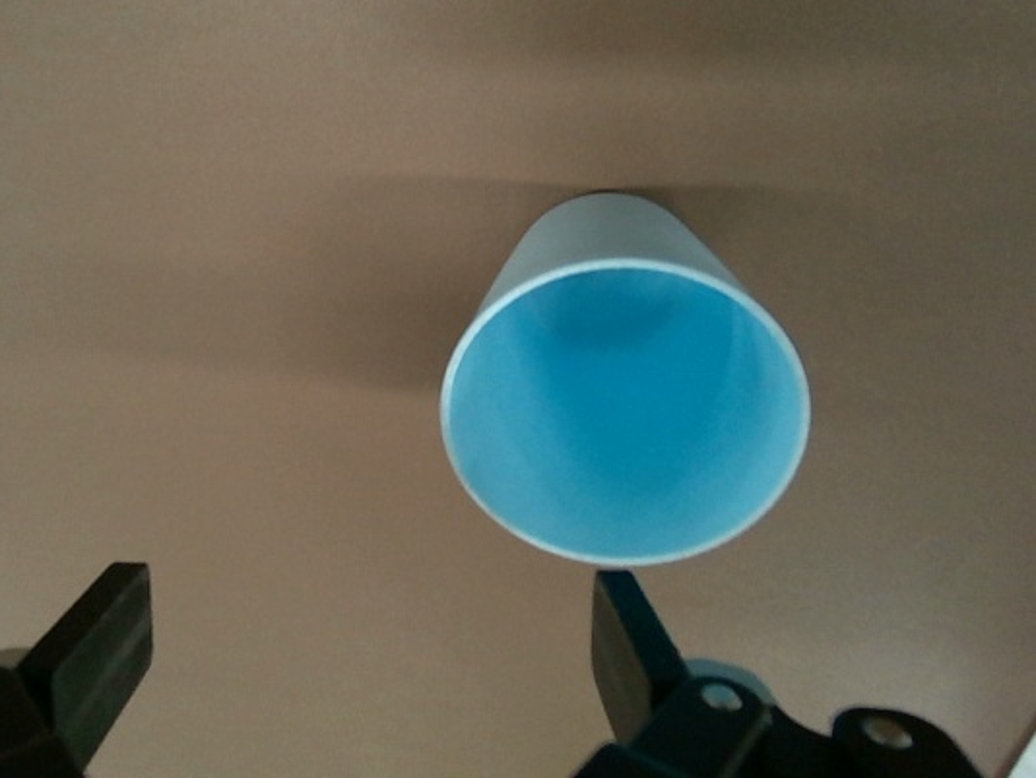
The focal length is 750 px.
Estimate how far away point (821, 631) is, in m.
0.277
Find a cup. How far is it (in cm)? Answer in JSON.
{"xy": [606, 449], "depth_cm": 20.5}
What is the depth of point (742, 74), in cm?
20.2
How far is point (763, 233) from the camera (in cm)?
21.9
